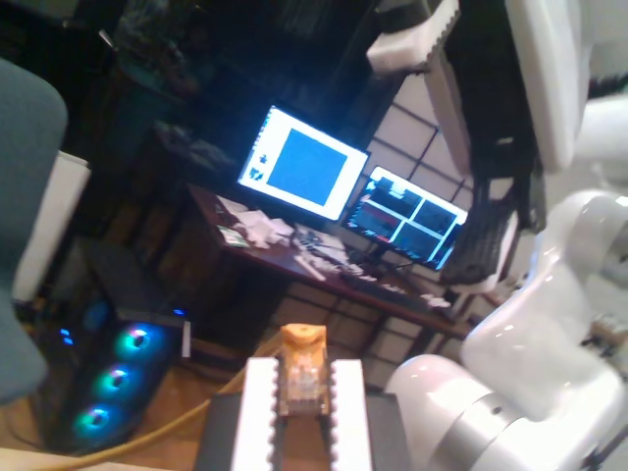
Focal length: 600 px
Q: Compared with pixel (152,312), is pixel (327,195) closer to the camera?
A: Nope.
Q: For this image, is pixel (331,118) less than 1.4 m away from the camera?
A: Nope.
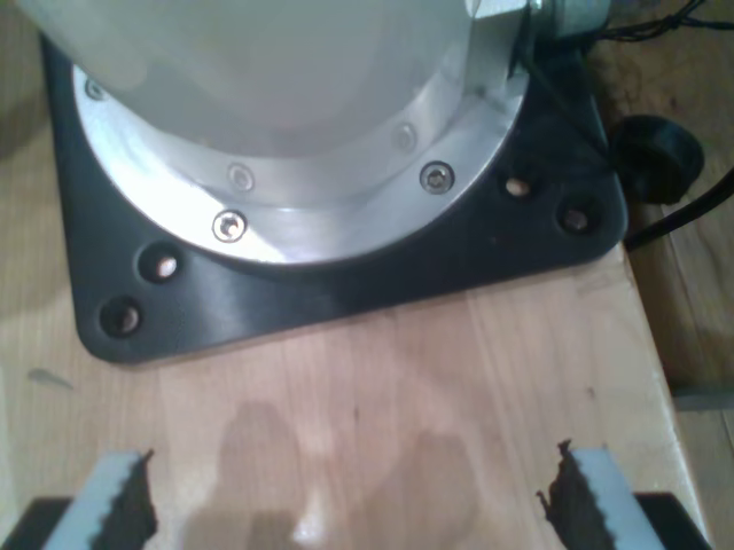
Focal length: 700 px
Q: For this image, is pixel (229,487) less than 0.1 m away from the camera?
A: Nope.
